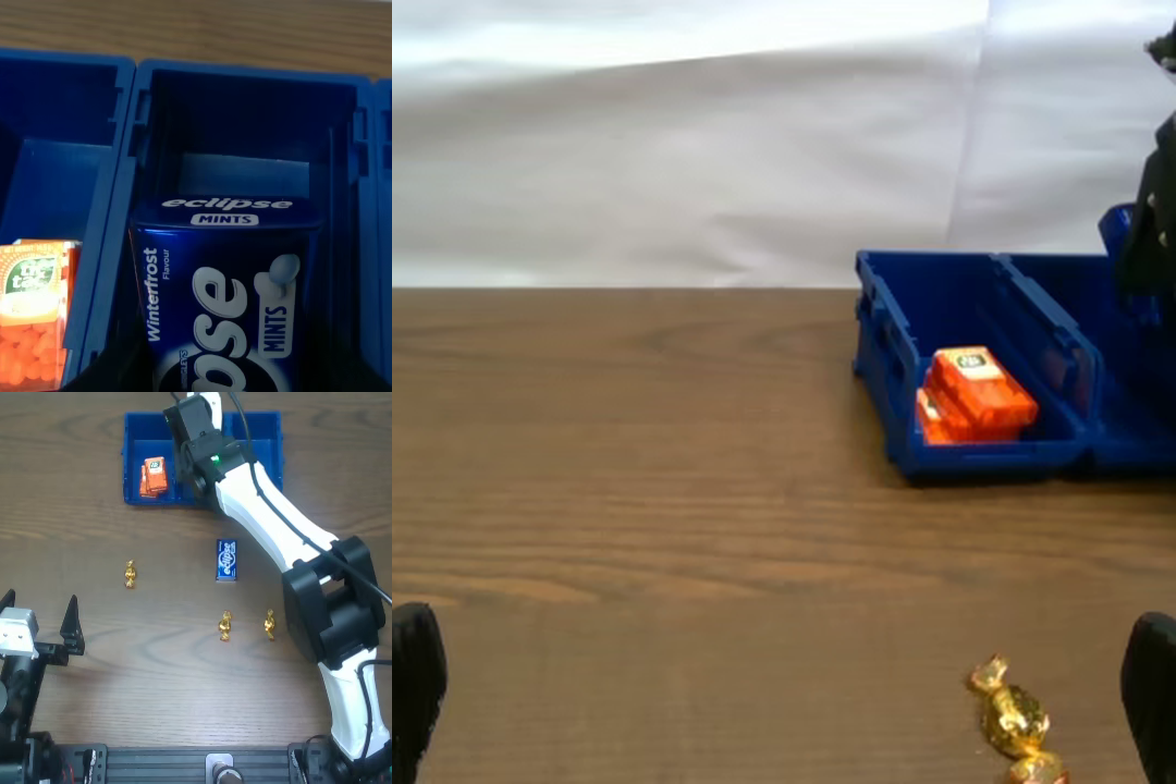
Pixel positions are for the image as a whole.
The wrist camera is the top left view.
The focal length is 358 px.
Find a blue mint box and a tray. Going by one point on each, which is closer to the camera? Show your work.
Blue mint box: at (217, 305), depth ~ 6.5 cm
Tray: at (250, 74), depth ~ 15.2 cm
Compare the depths: 6.5 < 15.2
Closer: blue mint box
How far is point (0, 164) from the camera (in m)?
0.196
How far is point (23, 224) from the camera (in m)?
0.204
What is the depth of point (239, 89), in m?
0.159
